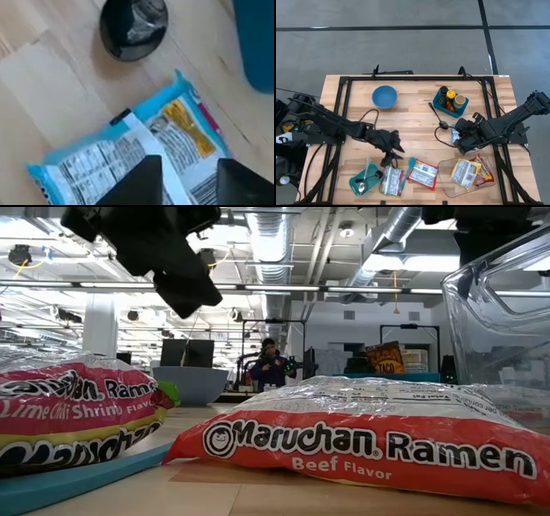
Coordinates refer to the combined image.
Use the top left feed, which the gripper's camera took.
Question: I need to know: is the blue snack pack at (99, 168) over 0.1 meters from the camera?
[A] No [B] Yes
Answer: B

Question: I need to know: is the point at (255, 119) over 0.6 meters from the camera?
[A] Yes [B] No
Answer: B

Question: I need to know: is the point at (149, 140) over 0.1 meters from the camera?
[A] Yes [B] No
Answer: A

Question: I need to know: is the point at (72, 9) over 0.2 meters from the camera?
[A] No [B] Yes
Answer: B

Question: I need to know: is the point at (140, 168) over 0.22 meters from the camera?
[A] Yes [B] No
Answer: B

